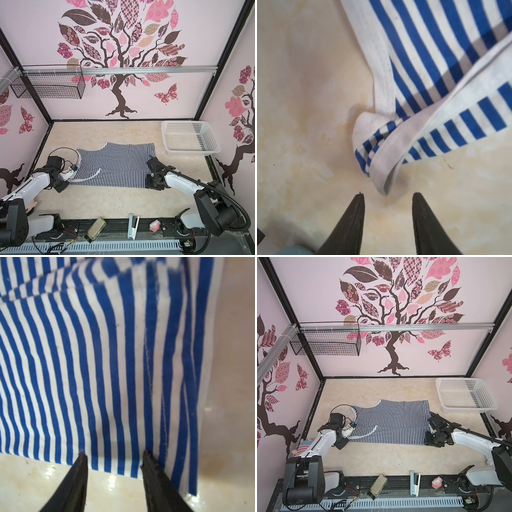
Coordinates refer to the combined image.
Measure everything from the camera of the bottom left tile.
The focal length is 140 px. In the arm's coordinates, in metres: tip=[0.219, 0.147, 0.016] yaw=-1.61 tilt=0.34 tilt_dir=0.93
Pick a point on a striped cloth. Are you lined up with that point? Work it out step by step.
Striped cloth: at (48, 367)
Spot straight below the gripper: (115, 452)
Error right in the picture ≈ -0.046 m
Error up in the picture ≈ 0.054 m
Picture right, in the arm's axes = (cos(yaw), sin(yaw)) = (cos(-1.61), sin(-1.61)) = (-0.039, -0.999)
Picture up, in the arm's axes = (-sin(yaw), cos(yaw)) = (0.999, -0.039)
Move = error right × picture right + error up × picture up = -0.046 × (-0.039, -0.999) + 0.054 × (0.999, -0.039) = (0.056, 0.044) m
Target = tip + move = (0.219, 0.147) + (0.056, 0.044) = (0.275, 0.191) m
Distance to move = √(0.056² + 0.044²) = 0.071 m
Lined up (within 0.02 m)? 0.071 ≥ 0.02, so no
